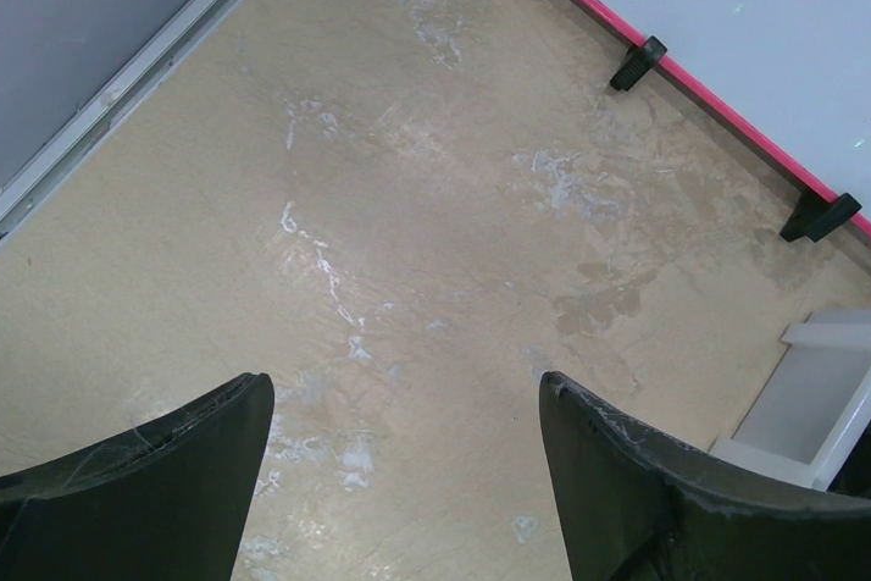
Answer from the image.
How far must I push the gripper forward so the fingertips line up with the white bin at (855,348)?
a) 9.0 centimeters
b) 4.5 centimeters
c) 18.0 centimeters
Answer:
a) 9.0 centimeters
Which side would I find the white bin at (855,348) on relative to my fingers, left or right?
a) left
b) right
Answer:
b) right
